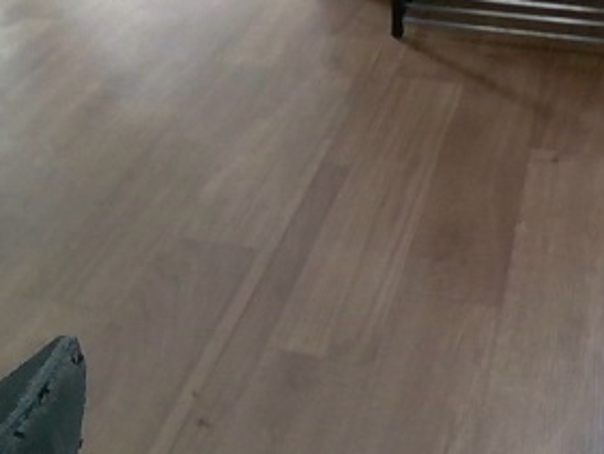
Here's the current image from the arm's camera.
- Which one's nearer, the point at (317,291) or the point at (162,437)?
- The point at (162,437).
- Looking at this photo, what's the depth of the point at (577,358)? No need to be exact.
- 785 millimetres.
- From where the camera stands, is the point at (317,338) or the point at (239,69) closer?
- The point at (317,338).
